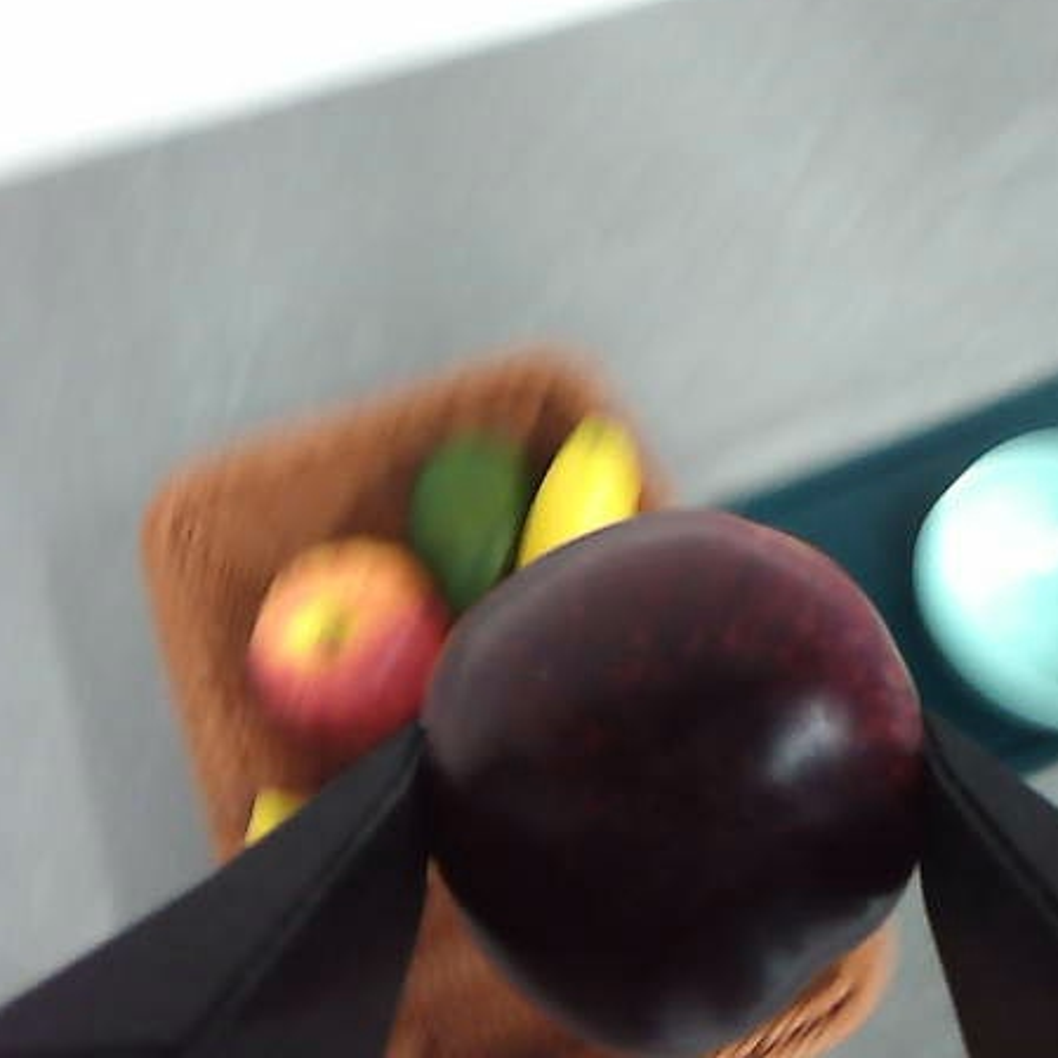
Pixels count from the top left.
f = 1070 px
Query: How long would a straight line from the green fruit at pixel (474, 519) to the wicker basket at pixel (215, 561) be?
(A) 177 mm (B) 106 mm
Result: (B)
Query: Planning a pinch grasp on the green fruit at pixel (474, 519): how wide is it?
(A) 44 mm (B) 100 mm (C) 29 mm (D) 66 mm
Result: (A)
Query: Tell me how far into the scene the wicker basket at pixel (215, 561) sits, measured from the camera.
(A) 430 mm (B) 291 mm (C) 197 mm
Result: (A)
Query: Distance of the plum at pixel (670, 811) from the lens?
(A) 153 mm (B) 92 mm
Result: (B)
